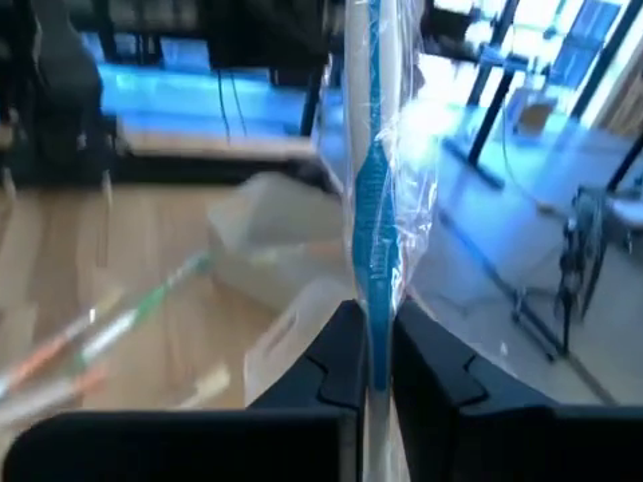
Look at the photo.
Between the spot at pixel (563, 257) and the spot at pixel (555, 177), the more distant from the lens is the spot at pixel (555, 177).
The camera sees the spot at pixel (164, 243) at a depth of 1.7ft.
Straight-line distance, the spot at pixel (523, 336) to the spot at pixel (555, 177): 6.8ft.
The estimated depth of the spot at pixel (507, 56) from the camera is 8.7ft.
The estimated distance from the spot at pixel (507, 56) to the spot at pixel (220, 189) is 8.6ft.
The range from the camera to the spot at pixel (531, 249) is 8.0ft.
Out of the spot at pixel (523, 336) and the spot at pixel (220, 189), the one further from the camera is the spot at pixel (523, 336).
